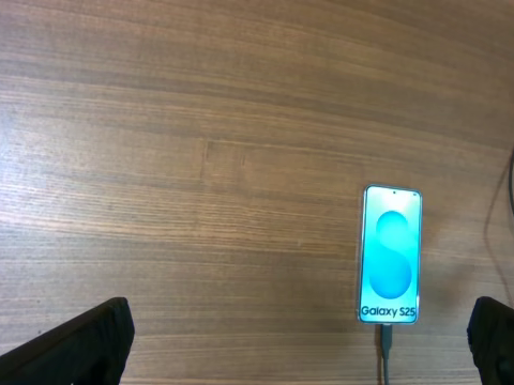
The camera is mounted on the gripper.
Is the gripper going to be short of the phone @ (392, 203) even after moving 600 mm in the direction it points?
no
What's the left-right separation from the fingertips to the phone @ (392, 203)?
Close to 3.9 in right.
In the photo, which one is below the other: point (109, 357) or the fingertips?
Point (109, 357) appears below the fingertips in the photo.
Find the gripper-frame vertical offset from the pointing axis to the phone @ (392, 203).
Move 4.2 in down.
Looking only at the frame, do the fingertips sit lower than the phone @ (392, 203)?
Yes.
